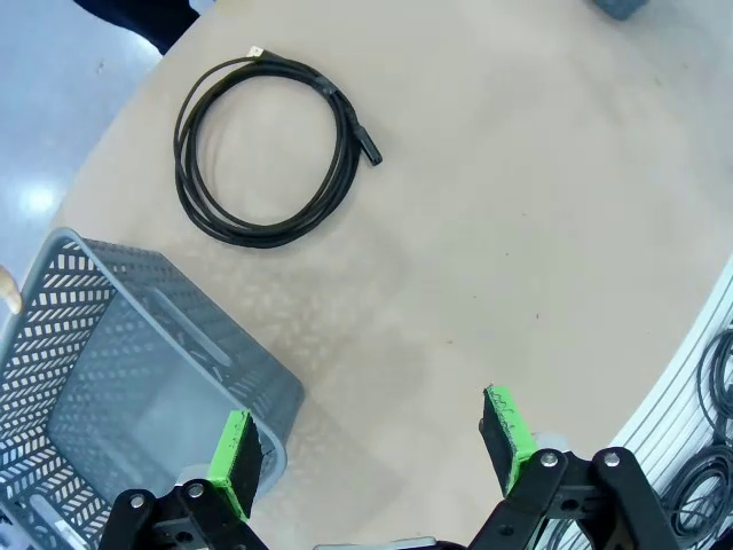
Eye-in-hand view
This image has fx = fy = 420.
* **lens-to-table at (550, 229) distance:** 14 inches
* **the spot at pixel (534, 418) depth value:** 14 inches
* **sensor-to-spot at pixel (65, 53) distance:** 42 inches
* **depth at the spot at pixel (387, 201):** 14 inches
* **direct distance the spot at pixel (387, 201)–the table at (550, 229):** 6 inches
